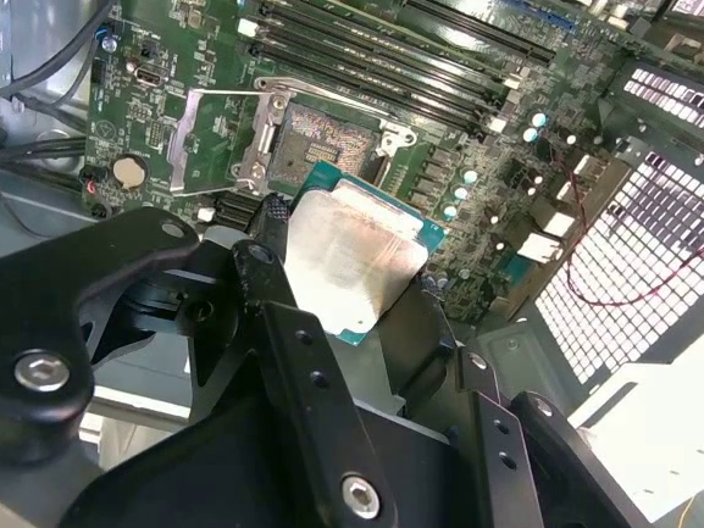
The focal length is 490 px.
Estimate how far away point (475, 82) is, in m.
0.275
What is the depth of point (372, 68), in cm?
27.3
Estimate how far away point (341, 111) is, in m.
0.288
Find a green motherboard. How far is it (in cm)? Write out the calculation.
Position in the image: (450, 100)
Edge pixels: (102, 41), (558, 174)
Apparent span = √((558 - 102)² + (174 - 41)²) = 475 px
Real span ≈ 28.3 cm
Distance from the camera = focal length · real span / apparent span = 490 · 28.3 / 475 = 29.2 cm
